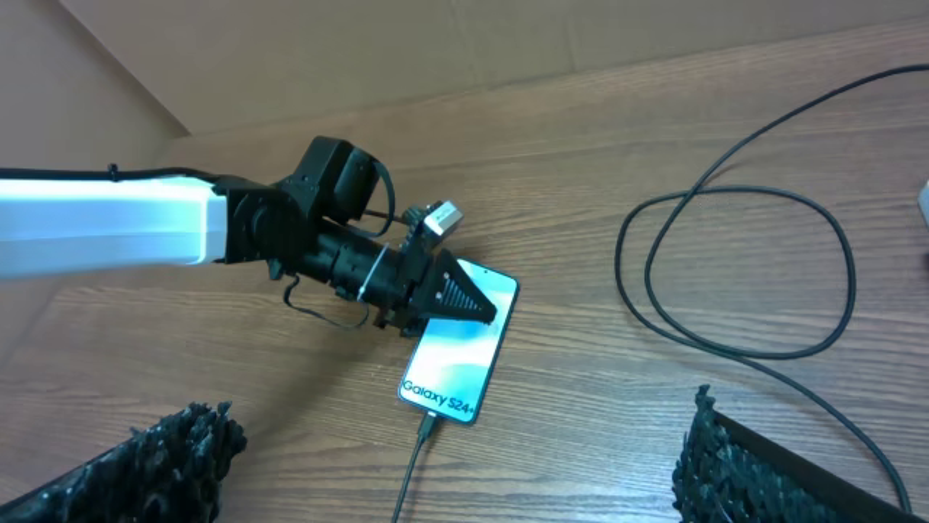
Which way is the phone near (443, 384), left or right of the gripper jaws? Pretty sure it's left.
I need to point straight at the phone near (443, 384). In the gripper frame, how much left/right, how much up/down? Move 0.02m to the left and 0.23m down.
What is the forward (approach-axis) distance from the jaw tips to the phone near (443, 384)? 0.30m from the fingertips.
